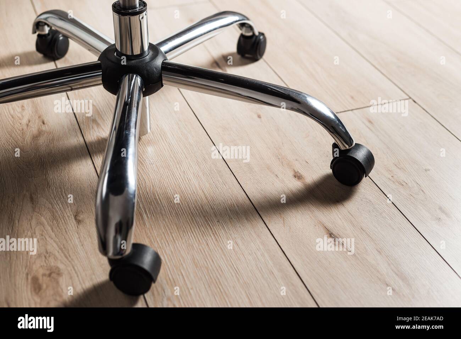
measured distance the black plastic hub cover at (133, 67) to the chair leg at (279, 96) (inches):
7.3
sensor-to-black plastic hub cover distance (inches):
33.7
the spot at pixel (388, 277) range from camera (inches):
31.1
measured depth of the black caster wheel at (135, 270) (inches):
28.6
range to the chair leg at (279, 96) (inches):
33.6
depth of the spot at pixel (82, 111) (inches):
39.7
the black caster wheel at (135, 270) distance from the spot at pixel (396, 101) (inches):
21.4
